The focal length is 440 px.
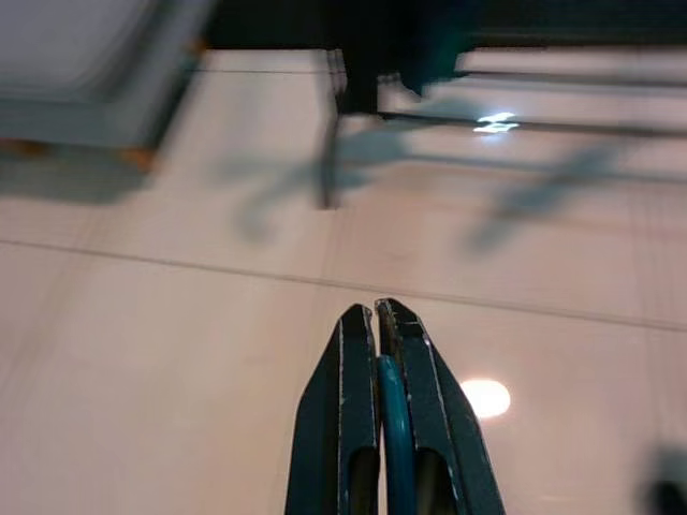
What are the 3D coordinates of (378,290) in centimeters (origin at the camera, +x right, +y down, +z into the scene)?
(6.0, 6.2, 80.1)

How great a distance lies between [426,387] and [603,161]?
3.217ft

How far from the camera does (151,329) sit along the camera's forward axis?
32.71 inches

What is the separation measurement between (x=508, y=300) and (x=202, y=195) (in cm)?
66.3

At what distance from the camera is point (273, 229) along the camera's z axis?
89.1 cm

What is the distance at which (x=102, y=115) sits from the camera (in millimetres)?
815

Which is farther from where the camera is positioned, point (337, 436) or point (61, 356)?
point (61, 356)

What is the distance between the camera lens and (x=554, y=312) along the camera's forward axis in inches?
30.26

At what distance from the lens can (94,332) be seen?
84.1cm

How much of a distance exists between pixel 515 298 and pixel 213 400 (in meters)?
0.566

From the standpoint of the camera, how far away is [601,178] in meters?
0.869

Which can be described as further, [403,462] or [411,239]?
[411,239]

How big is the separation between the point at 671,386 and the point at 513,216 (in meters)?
0.381

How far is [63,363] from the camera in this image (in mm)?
826

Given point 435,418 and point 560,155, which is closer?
point 435,418

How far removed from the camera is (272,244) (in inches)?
34.45

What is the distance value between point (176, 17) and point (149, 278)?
54.5 cm

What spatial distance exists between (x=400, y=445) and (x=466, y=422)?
12 millimetres

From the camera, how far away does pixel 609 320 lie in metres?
0.757

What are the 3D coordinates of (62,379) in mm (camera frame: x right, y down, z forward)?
(-530, 231, 816)

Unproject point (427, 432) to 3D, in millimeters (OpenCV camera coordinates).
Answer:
(14, 29, 72)
